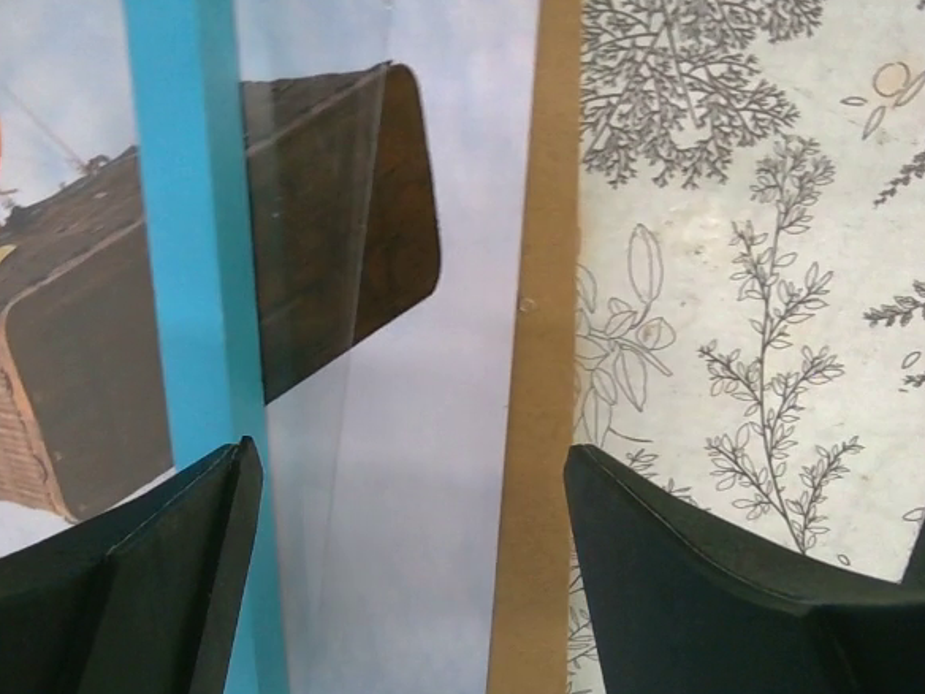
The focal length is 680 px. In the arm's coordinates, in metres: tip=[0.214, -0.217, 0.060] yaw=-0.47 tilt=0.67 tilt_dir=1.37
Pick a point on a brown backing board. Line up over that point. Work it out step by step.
Brown backing board: at (525, 693)
Where the gripper would land: (450, 396)
Error right in the image ≈ 0.024 m
Error up in the image ≈ -0.098 m
Image right, in the arm's axes = (cos(yaw), sin(yaw)) = (cos(-0.47), sin(-0.47)) = (0.892, -0.453)
Image up, in the arm's axes = (-sin(yaw), cos(yaw)) = (0.453, 0.892)
Move = error right × image right + error up × image up = 0.024 × (0.892, -0.453) + (-0.098) × (0.453, 0.892) = (-0.023, -0.098) m
Goal = tip + move = (0.214, -0.217) + (-0.023, -0.098) = (0.191, -0.315) m
Length of the move = √((-0.023)² + (-0.098)²) = 0.101 m
Already lined up (within 0.02 m)? 0.101 ≥ 0.02, so no
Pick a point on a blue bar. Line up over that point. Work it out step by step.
Blue bar: at (175, 83)
Where the gripper would land: (450, 396)
Error right in the image ≈ -0.065 m
Error up in the image ≈ 0.082 m
Image right, in the arm's axes = (cos(yaw), sin(yaw)) = (cos(-0.47), sin(-0.47)) = (0.892, -0.453)
Image up, in the arm's axes = (-sin(yaw), cos(yaw)) = (0.453, 0.892)
Move = error right × image right + error up × image up = -0.065 × (0.892, -0.453) + 0.082 × (0.453, 0.892) = (-0.021, 0.103) m
Goal = tip + move = (0.214, -0.217) + (-0.021, 0.103) = (0.193, -0.114) m
Length of the move = √((-0.021)² + 0.103²) = 0.105 m
Already lined up (within 0.02 m)? 0.105 ≥ 0.02, so no
